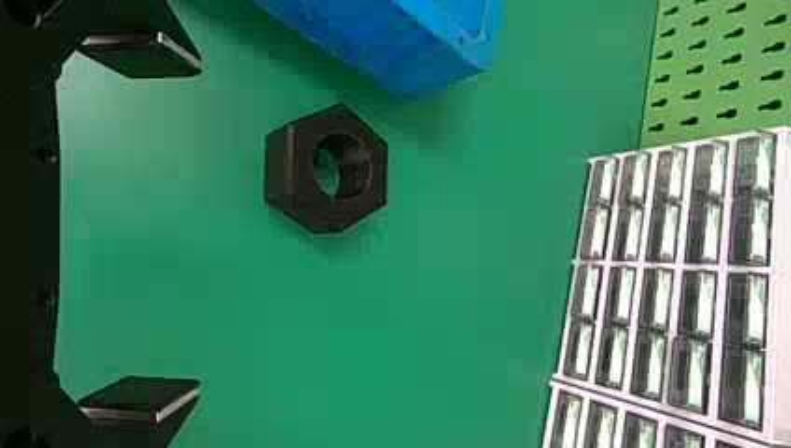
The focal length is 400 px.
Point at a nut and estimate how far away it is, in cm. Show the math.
Location: (301, 176)
Edges: (325, 109), (325, 232)
Size in the image = 232 - 109 = 123 px
True size: about 9.0 cm
Depth = focal length * true size / size in the image = 400 * 9.0 / 123 = 29.3 cm
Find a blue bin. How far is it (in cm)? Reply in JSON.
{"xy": [411, 56], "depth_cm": 32.2}
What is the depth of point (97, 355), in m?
0.245
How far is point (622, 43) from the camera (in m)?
0.685
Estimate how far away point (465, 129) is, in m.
0.453
